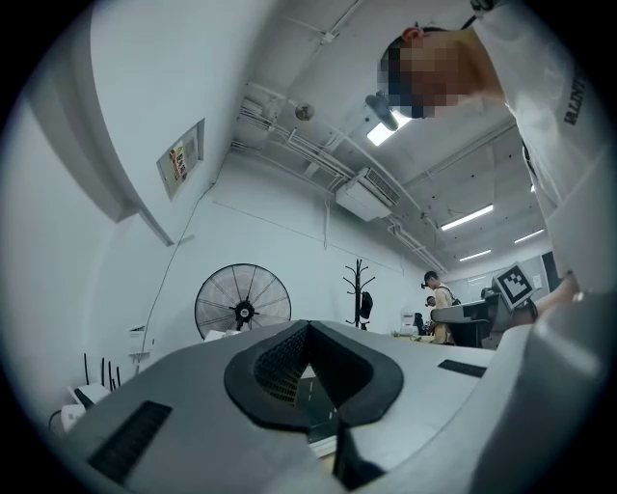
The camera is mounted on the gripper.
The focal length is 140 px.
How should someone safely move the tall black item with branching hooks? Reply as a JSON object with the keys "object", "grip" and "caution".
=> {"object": "coat stand", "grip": "hold the central pole", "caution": "keep it upright and don't pull on the hooks"}
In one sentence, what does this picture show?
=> A fisheye view from a gripper with dark jaws shows a white-walled room with exposed ceiling pipes, a large round fan, a black coat stand, and people, one of them leaning in close at the right.
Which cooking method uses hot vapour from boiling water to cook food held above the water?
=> Steaming
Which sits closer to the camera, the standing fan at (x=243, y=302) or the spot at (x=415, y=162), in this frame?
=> The standing fan at (x=243, y=302).
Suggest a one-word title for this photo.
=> Workshop
